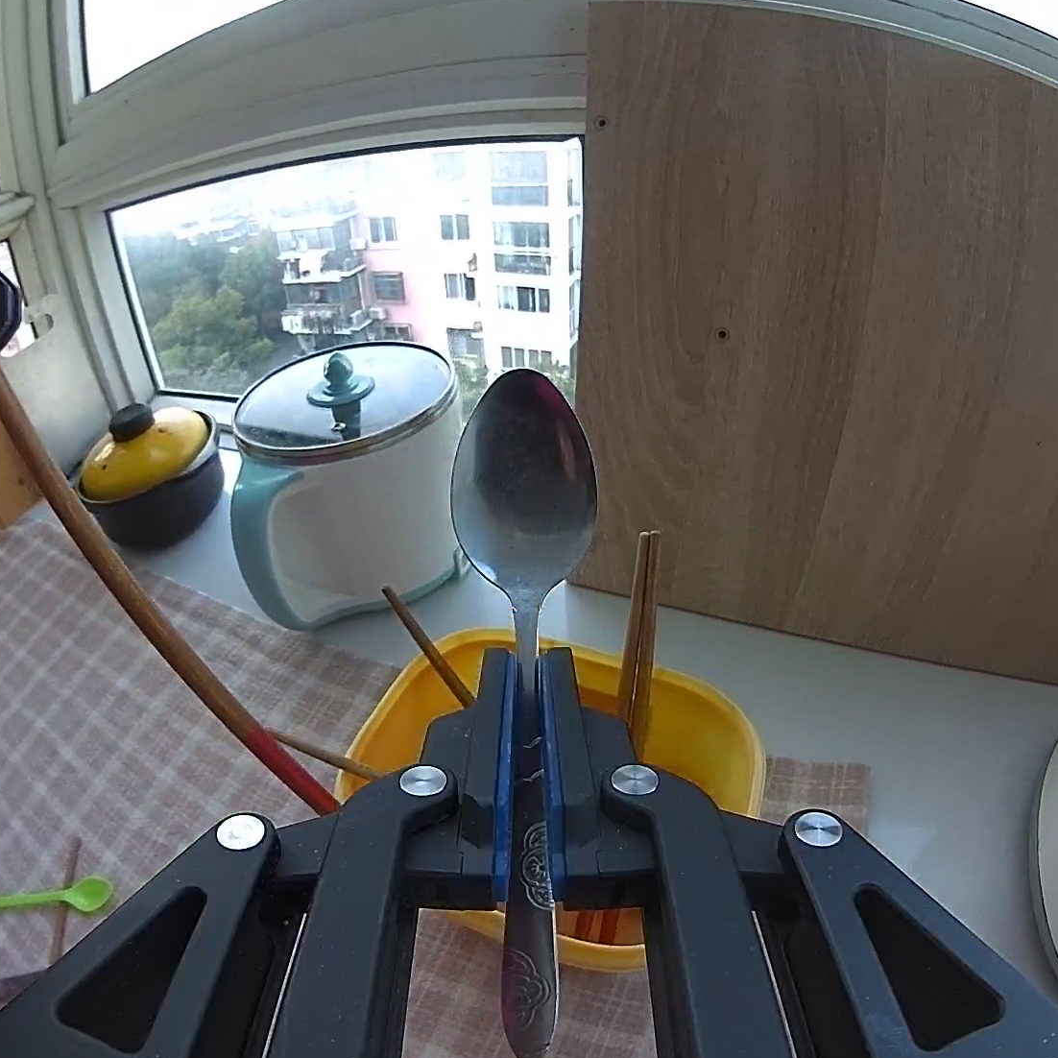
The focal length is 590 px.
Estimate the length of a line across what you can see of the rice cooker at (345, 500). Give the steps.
Actual size ≈ 19.2 cm
Endpoints: (342, 347), (348, 614)
Apparent size = √((348 - 342)² + (614 - 347)²) = 267 px
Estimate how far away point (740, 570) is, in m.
0.40
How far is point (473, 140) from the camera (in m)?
0.40
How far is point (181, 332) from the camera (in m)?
0.66
